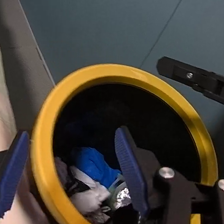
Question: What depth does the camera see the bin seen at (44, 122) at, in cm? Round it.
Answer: Around 21 centimetres.

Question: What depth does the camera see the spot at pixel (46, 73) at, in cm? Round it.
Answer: Around 95 centimetres.

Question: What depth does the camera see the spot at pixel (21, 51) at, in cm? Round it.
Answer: Around 97 centimetres.

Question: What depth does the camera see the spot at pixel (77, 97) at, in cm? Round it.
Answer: Around 29 centimetres.

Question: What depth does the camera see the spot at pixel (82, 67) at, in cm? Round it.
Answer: Around 71 centimetres.

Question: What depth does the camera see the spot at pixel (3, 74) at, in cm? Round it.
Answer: Around 34 centimetres.

